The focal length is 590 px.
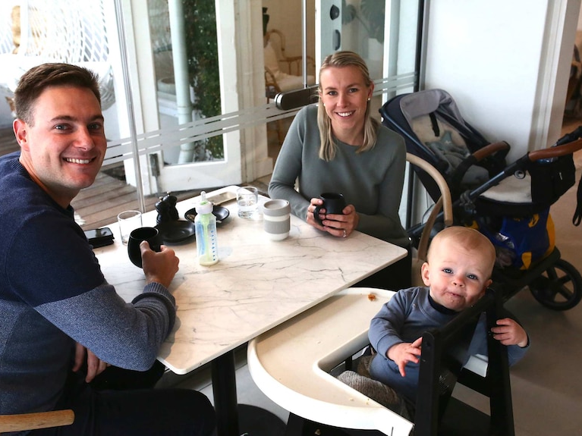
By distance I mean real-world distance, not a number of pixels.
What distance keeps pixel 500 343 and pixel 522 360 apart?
4.55 ft

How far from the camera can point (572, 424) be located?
6.88 ft

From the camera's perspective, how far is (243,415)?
2.06 m

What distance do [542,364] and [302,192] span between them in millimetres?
1244

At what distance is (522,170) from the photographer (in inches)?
96.7

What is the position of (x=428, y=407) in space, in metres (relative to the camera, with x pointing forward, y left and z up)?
(1.06, -0.25, -0.34)

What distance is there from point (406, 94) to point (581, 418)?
1574mm

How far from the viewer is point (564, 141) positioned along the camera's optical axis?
7.99 ft

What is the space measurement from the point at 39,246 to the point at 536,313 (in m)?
2.40

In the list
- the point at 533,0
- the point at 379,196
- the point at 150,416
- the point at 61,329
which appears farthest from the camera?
the point at 533,0

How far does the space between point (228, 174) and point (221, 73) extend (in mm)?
462

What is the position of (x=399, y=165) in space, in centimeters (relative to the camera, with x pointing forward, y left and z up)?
(202, -37, 18)

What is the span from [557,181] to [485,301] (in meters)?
1.47

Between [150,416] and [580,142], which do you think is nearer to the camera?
[150,416]

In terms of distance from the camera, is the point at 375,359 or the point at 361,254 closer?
the point at 375,359

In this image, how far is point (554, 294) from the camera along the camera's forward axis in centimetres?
280

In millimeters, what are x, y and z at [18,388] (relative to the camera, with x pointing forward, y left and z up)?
(1189, 547, -343)

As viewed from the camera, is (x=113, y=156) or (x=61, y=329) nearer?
(x=61, y=329)

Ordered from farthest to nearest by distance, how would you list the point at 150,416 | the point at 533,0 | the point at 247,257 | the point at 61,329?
the point at 533,0 → the point at 247,257 → the point at 150,416 → the point at 61,329

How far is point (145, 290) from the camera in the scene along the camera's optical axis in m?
1.36

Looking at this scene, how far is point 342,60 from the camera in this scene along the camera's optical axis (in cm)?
196

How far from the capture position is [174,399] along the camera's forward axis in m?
1.41

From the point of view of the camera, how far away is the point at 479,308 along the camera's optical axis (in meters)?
1.12
